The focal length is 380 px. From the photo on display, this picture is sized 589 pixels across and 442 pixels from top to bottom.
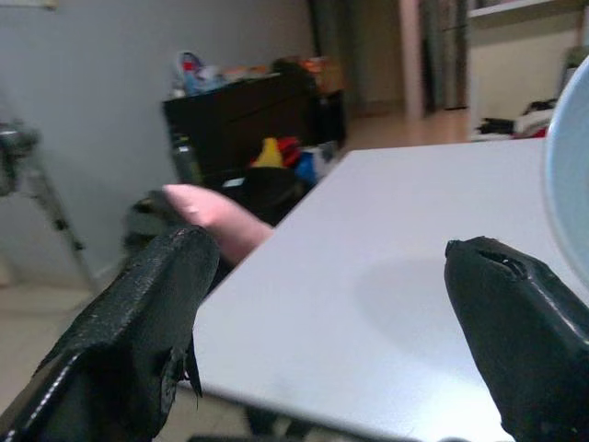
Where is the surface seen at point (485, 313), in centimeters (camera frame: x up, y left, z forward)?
(-2.0, -3.9, 8.1)

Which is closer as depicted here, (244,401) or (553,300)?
(553,300)

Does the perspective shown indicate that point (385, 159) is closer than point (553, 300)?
No

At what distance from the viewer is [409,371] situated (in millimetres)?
287

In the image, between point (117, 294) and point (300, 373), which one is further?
point (300, 373)

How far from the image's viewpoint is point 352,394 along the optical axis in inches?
11.01

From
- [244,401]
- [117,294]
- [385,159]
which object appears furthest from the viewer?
[385,159]

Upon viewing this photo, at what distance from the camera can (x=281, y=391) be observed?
297mm

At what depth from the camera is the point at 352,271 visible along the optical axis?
432 millimetres

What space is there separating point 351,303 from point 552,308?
321 millimetres

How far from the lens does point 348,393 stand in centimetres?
28.1

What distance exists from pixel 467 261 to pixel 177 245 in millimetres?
66

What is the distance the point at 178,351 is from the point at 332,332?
289mm

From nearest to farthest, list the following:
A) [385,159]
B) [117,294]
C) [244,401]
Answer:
[117,294]
[244,401]
[385,159]

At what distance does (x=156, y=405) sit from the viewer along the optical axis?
0.218 feet

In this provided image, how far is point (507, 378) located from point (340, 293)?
0.328 metres

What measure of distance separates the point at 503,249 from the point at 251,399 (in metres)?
0.257

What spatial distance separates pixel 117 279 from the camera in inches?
2.75

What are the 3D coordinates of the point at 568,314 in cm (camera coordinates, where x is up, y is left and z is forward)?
(-1.6, -4.5, 6.4)

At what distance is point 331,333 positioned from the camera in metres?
0.345

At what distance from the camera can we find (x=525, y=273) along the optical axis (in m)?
0.071

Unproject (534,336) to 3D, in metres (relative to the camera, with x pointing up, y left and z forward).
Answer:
(-0.021, -0.042, 0.068)

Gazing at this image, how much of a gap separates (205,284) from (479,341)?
6.5 centimetres
